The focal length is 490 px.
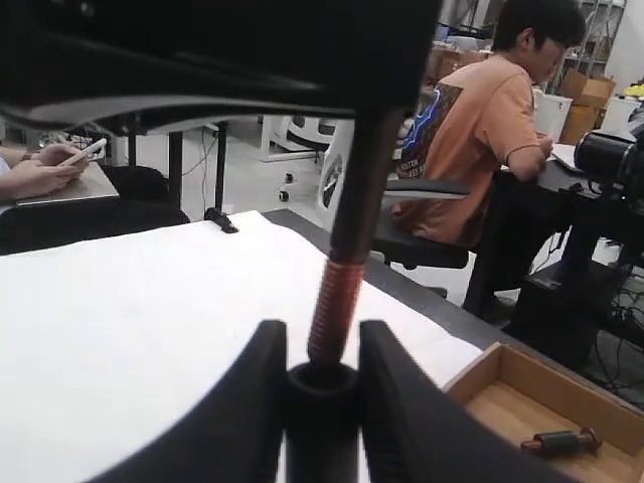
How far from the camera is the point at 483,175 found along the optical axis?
4.903 feet

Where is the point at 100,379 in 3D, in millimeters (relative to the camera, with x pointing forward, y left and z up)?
(449, 200, -145)

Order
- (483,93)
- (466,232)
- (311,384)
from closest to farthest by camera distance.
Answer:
1. (311,384)
2. (483,93)
3. (466,232)

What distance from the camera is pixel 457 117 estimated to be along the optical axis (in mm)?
1499

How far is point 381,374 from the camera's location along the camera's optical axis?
9.0 cm

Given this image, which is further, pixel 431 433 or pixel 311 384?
pixel 311 384

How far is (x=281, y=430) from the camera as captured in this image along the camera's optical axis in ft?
0.344

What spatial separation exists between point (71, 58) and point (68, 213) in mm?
1188

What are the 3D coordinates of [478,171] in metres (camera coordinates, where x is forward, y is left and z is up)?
(1.502, -0.475, 0.146)

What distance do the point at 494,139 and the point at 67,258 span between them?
114.0 centimetres

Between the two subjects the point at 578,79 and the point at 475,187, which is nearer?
the point at 475,187

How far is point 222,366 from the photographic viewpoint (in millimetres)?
486

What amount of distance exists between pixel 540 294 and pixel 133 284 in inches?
53.13

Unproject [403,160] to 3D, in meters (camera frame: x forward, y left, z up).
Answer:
(1.739, -0.285, 0.208)

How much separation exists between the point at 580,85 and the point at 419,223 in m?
4.875

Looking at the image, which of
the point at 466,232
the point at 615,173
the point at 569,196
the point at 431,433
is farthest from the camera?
the point at 466,232

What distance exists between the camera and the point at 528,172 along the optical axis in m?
1.319

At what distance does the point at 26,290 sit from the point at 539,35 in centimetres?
149.1

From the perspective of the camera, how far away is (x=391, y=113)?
0.308 ft

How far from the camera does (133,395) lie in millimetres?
436

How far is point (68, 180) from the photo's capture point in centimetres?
123.1

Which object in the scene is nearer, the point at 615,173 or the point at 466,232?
the point at 615,173
